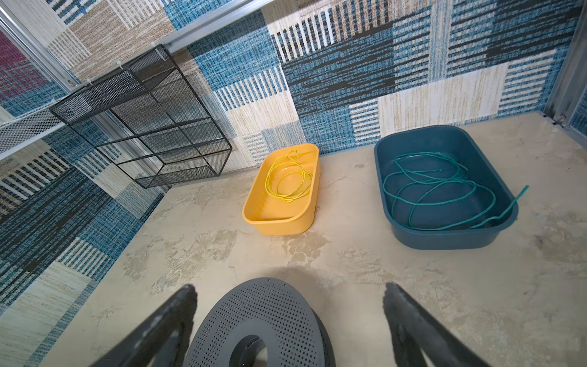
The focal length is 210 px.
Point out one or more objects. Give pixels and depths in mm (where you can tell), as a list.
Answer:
- spool [263, 320]: 289 mm
- yellow tub [279, 225]: 419 mm
- yellow cable [287, 186]
- teal cord [435, 183]
- blue tub [445, 238]: 289 mm

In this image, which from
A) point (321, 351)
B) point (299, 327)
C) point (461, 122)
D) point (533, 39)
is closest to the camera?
point (321, 351)

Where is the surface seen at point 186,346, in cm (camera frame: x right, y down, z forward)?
(-4.4, 6.5, 8.7)

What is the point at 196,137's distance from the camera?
0.70 meters

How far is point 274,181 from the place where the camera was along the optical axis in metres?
0.60

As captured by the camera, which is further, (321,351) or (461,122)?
(461,122)

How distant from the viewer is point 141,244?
25.29 inches

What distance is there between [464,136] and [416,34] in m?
0.22

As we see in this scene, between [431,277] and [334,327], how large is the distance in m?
0.16

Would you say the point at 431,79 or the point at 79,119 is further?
the point at 79,119

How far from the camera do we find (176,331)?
0.264ft

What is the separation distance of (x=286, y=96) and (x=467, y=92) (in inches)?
16.94

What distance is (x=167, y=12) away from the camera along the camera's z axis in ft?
1.55

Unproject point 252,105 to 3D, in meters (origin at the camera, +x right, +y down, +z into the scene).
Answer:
(-0.111, -0.205, 0.601)

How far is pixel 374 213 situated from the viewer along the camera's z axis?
1.373 feet

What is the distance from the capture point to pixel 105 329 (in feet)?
1.53

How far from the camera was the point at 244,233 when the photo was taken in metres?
0.51

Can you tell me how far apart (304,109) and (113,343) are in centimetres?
66.8
